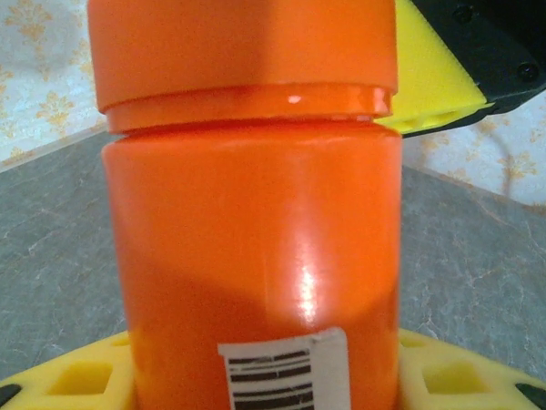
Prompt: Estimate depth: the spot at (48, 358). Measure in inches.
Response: roughly 11.2 inches

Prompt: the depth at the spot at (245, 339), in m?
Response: roughly 0.049 metres

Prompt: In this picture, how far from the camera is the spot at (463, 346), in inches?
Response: roughly 13.5 inches

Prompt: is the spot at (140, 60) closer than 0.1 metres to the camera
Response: yep

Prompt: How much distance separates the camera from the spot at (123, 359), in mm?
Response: roughly 68 millimetres

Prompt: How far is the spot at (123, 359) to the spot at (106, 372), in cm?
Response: roughly 0.4 centimetres

